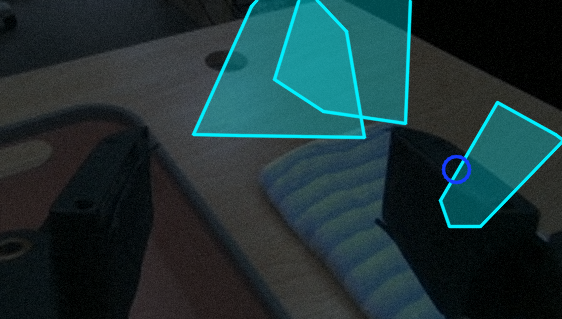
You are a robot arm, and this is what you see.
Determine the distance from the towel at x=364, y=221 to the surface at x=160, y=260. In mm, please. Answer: 143 mm
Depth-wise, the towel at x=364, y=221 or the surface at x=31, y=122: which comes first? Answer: the surface at x=31, y=122
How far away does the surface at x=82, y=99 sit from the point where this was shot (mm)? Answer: 442 mm
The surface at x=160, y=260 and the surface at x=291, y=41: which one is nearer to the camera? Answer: the surface at x=160, y=260
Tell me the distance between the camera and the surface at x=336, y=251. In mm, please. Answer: 317 mm
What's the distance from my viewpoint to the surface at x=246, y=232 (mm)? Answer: 344 mm
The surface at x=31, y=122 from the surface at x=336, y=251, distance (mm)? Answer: 214 mm
